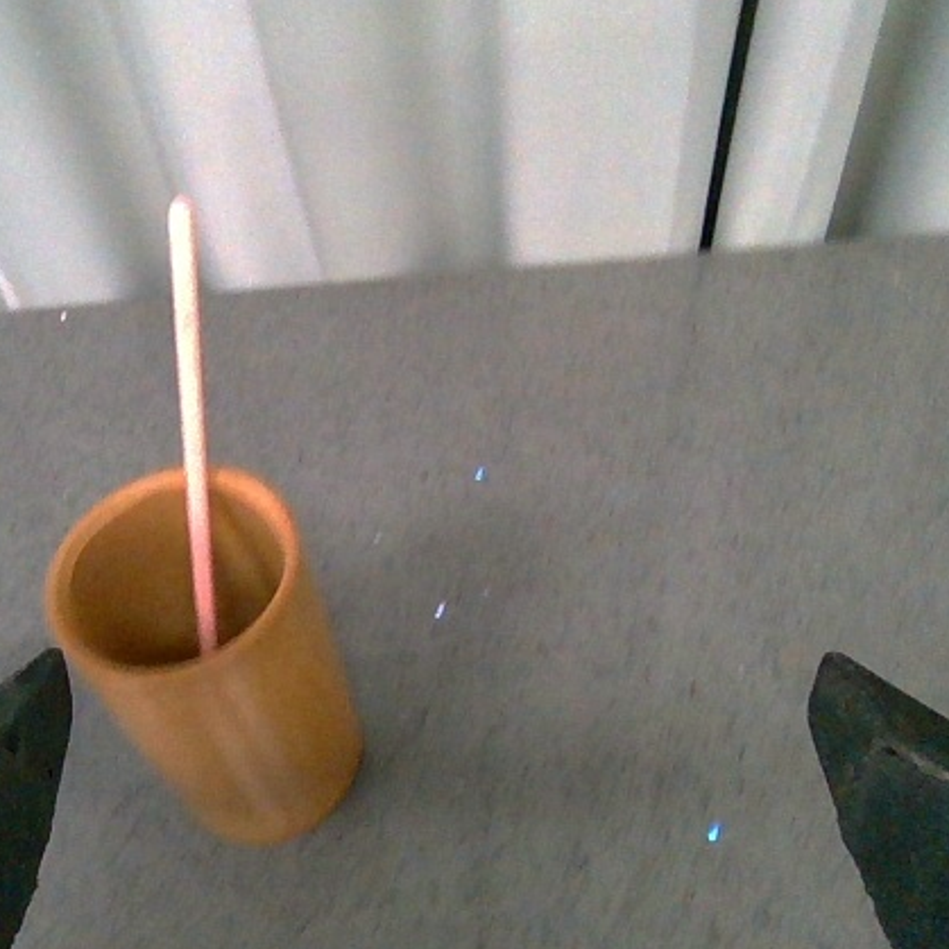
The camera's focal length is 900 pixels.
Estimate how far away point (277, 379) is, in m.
0.528
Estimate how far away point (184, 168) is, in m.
0.549
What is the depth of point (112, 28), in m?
0.511
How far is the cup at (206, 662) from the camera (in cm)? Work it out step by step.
True span ≈ 7.0 cm
Edges: (111, 711), (319, 606)
Span in the image = √((319 − 111)² + (711 − 606)²) = 233 px
Depth = focal length × true span ÷ span in the image = 900 × 7.0 ÷ 233 = 27.0 cm
